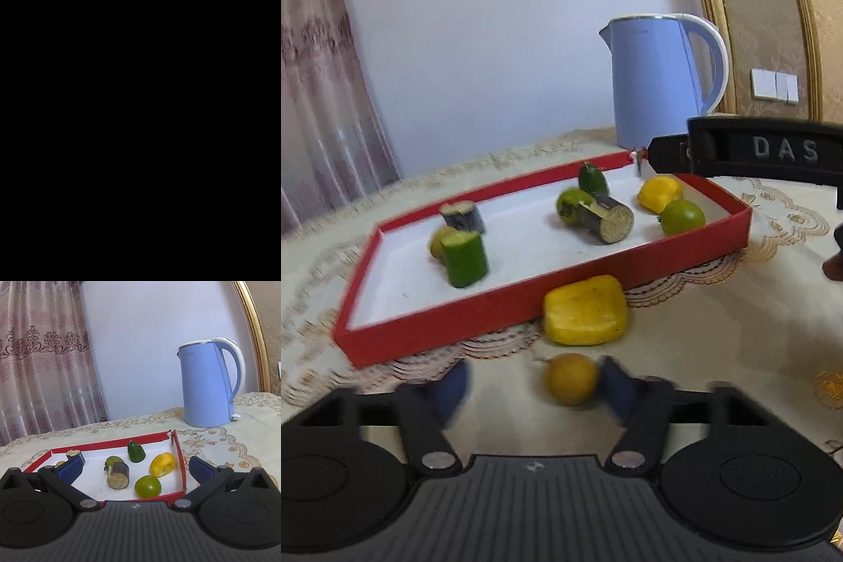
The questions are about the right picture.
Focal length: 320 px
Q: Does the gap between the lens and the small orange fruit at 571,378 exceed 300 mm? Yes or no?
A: No
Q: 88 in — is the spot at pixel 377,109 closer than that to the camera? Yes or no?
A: Yes
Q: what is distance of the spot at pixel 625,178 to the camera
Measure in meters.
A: About 0.368 m from the camera.
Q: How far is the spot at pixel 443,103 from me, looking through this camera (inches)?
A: Its depth is about 40.7 in.
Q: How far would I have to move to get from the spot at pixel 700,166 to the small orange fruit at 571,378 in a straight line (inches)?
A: I'd say 4.1 in.
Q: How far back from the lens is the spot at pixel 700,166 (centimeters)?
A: That's 10.0 cm.
